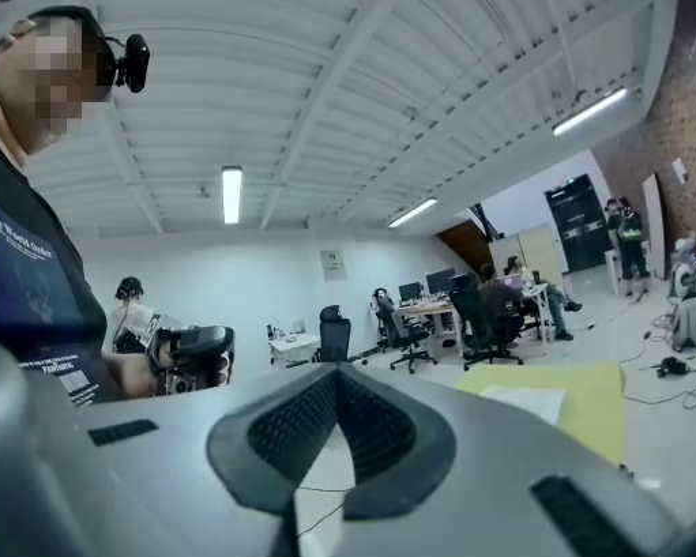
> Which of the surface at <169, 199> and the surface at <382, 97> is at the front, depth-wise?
the surface at <382, 97>
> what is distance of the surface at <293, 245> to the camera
3.79m
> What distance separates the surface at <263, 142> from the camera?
1.84m
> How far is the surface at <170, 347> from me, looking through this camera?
0.22m
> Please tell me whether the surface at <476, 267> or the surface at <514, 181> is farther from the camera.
the surface at <476, 267>
